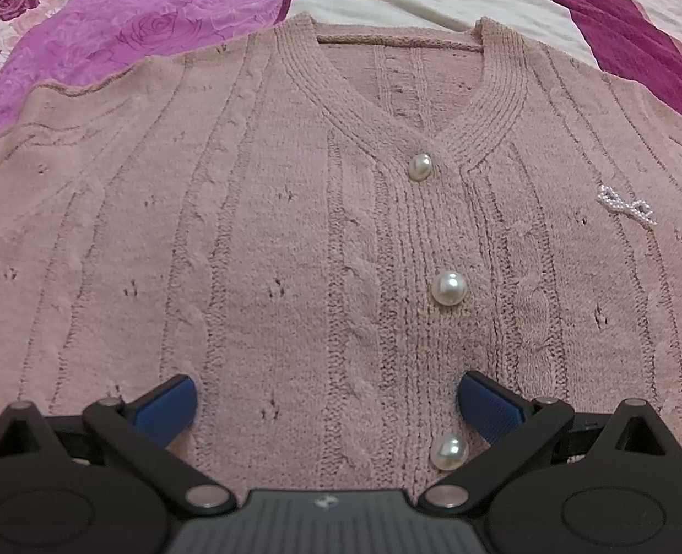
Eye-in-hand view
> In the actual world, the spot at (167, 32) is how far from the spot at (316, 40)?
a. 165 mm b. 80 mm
a. 165 mm
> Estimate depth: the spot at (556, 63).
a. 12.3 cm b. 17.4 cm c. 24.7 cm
c. 24.7 cm
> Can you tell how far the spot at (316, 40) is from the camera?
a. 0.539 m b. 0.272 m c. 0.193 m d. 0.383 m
b. 0.272 m
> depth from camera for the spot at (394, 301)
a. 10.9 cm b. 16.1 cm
b. 16.1 cm
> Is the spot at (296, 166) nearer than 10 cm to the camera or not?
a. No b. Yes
a. No
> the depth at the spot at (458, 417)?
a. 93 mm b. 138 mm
b. 138 mm
